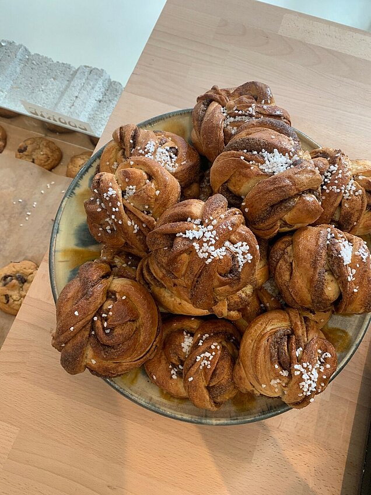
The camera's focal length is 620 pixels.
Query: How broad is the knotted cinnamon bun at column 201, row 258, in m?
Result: 0.102 meters
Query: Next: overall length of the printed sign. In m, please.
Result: 0.108 meters
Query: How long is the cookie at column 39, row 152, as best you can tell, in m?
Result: 0.065 meters
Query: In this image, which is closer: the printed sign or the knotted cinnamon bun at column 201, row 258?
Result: The knotted cinnamon bun
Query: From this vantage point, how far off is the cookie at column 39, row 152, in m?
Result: 0.895 meters
